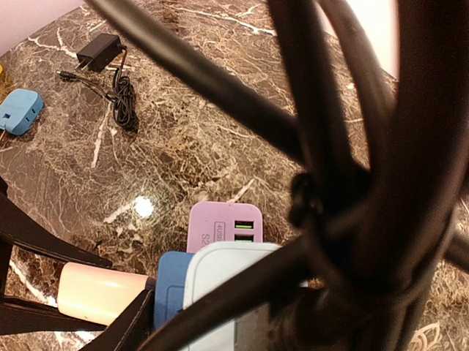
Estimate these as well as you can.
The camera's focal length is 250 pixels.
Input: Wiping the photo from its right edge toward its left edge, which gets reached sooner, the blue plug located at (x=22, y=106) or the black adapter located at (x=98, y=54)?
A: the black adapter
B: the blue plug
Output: A
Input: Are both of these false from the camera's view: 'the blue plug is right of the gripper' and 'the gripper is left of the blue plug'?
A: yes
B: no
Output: A
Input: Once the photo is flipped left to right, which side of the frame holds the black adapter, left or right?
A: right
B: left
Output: A
